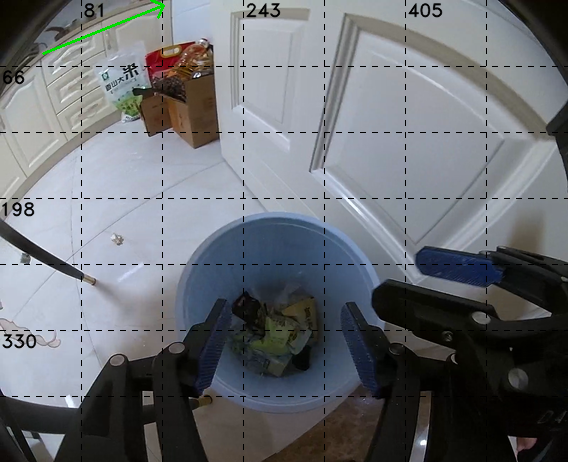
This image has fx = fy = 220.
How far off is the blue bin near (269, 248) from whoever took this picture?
380 mm
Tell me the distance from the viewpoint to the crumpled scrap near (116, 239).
506 mm
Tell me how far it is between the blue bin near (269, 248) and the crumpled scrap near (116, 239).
463 mm
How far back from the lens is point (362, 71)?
192 mm
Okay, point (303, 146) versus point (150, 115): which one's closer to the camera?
point (303, 146)
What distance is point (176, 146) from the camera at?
704 mm
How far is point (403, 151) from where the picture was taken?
218 mm
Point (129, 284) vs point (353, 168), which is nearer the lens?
point (353, 168)
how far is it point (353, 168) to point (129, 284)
542 mm
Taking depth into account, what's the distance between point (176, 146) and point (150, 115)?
336 mm
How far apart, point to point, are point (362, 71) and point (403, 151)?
107 mm
